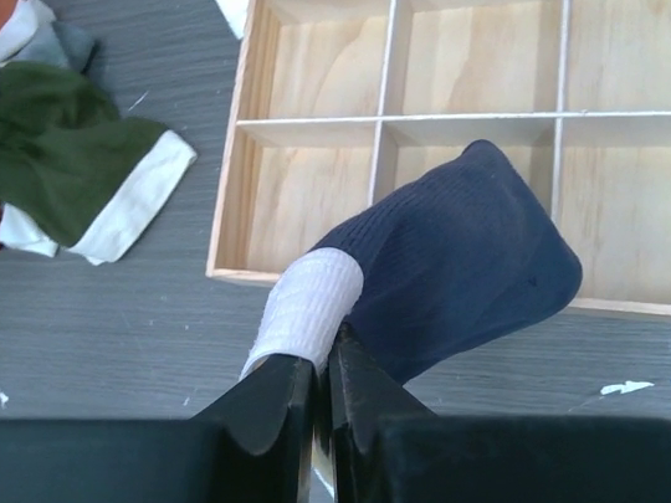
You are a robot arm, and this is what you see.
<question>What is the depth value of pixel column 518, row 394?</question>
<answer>Approximately 34.1 cm.</answer>
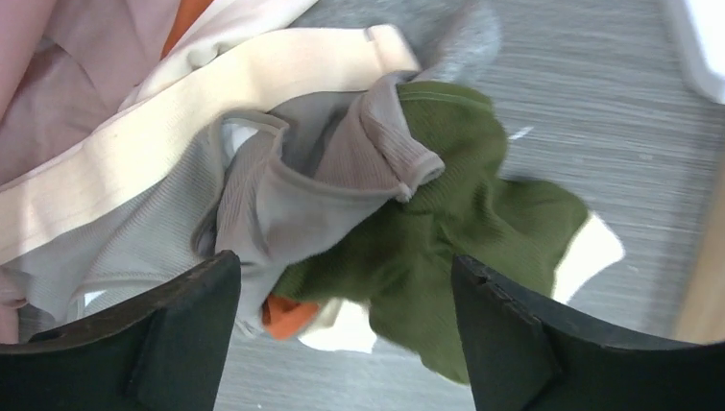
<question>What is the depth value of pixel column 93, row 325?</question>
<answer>Approximately 7.9 cm.</answer>
